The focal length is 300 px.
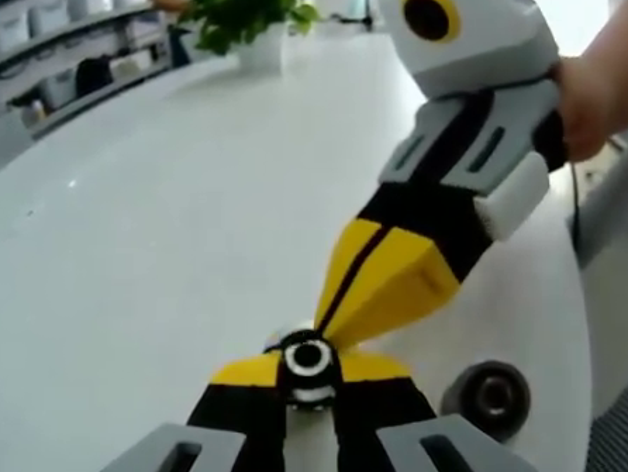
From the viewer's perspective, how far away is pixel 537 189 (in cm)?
8.2

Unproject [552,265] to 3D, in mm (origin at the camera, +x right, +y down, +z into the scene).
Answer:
(175, 25, 168)

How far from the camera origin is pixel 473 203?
8.8 cm

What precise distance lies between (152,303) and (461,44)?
22.5cm

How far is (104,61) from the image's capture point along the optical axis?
140.1 cm

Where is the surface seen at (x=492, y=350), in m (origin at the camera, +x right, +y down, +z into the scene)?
(0.097, 0.063, 0.135)

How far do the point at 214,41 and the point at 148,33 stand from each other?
223.7 centimetres

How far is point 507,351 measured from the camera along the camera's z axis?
0.433ft

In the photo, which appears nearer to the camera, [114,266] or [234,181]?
[114,266]

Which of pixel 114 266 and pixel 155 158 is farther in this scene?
pixel 155 158

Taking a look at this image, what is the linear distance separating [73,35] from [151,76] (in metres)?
0.81

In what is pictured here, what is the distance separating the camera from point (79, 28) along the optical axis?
117.0 cm

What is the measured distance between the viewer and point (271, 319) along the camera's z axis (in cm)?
16.5

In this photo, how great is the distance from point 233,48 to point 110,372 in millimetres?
746

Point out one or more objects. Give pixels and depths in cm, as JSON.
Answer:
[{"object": "small metal wheel", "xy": [306, 365], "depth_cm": 11.4}]

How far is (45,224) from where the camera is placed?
0.26 metres

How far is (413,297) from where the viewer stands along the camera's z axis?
9.5cm

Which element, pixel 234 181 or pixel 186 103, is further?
pixel 186 103
